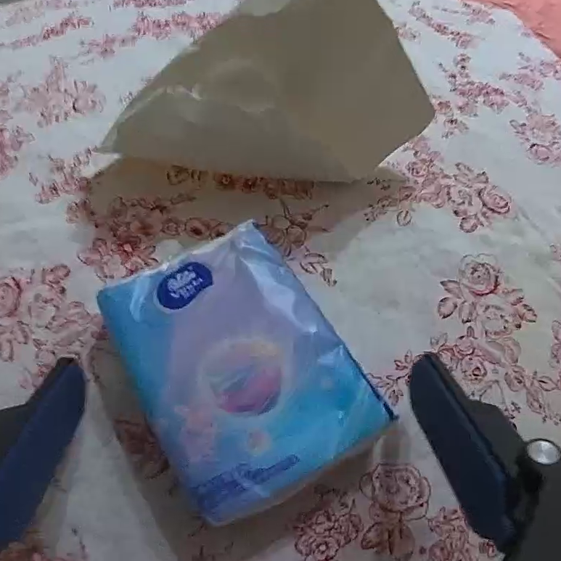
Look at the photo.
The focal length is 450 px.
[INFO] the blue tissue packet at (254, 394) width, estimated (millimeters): 52
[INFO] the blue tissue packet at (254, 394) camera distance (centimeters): 10
